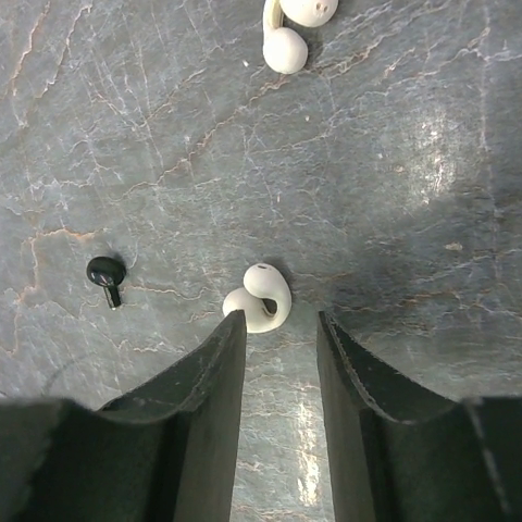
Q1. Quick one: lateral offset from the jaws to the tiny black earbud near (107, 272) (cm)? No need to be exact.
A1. left 9 centimeters

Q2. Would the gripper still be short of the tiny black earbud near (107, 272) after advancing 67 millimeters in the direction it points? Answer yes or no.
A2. no

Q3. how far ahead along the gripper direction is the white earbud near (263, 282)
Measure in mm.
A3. roughly 14 millimeters

